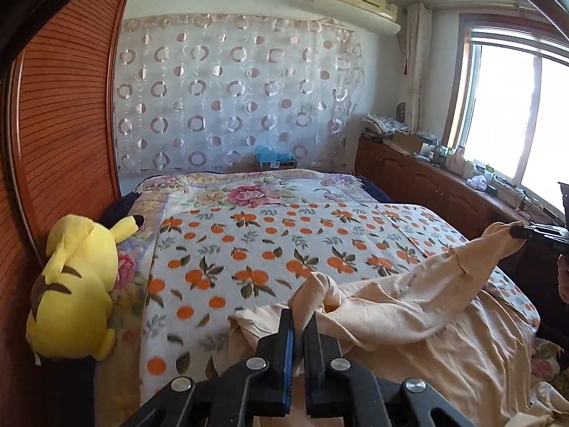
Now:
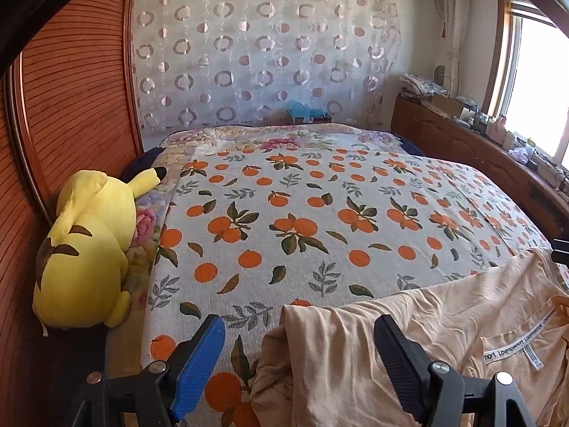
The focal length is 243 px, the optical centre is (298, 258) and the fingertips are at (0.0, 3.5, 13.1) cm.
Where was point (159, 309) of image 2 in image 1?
[151, 339]
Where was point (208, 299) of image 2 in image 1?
[188, 332]
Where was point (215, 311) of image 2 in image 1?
[194, 340]
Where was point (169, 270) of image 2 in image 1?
[157, 310]
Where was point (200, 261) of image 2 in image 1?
[181, 304]
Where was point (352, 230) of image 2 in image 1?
[296, 277]
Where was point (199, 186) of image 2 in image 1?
[176, 242]
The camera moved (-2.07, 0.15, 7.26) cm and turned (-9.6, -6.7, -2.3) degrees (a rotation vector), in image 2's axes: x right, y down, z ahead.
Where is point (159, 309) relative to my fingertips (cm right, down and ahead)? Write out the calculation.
In image 1: (151, 339)
Lens distortion: too large to triangulate
Depth ≈ 16.3 cm
Right of the camera ≈ -10.8 cm
Down from the camera ≈ 4.0 cm
From the fingertips = (right, down, depth) - fingertips = (-10.8, 4.0, 16.3) - (0.0, 3.5, 13.1) = (-10.8, 0.5, 3.2) cm
Between the fingers? no
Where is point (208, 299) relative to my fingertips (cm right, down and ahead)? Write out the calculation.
In image 1: (188, 332)
Lens distortion: too large to triangulate
Depth ≈ 17.7 cm
Right of the camera ≈ -6.9 cm
Down from the camera ≈ 3.2 cm
From the fingertips = (right, down, depth) - fingertips = (-6.9, 3.2, 17.7) - (0.0, 3.5, 13.1) = (-6.9, -0.3, 4.6) cm
Between the fingers? no
